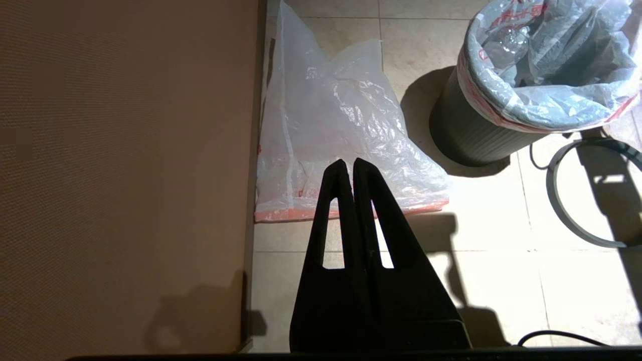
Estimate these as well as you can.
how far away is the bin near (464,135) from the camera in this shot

26.0 inches.

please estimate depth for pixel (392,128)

26.2 inches.

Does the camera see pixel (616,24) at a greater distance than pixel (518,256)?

No.

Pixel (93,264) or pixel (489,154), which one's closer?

Pixel (93,264).

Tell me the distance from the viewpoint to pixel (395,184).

26.9 inches.

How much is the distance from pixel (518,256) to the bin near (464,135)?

11.4 inches.

